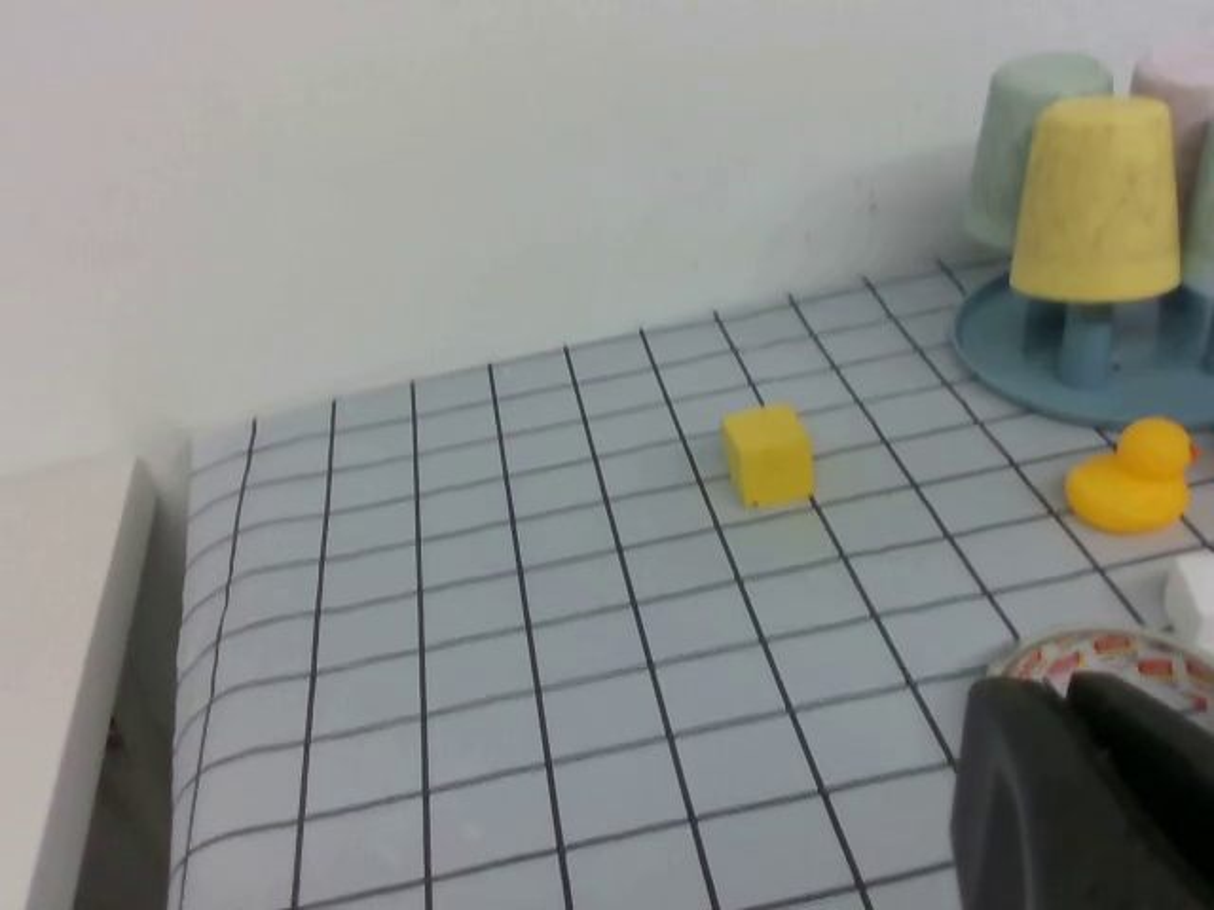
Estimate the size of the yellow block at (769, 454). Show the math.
Physical size ≈ 4.6 cm
Edge pixels: (760, 409), (779, 504)
Size in pixels = √((779 − 760)² + (504 − 409)²) = 97 px
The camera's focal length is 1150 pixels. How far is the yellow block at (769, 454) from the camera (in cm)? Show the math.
Distance from the camera = focal length × physical size ÷ size in pixels = 1150 × 4.6 ÷ 97 = 54.5 cm
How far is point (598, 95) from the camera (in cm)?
63.0
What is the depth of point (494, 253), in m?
0.667
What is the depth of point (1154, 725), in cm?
10.2
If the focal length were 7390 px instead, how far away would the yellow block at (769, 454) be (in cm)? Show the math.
Distance from the camera = focal length × physical size ÷ size in pixels = 7390 × 4.6 ÷ 97 = 350.5 cm
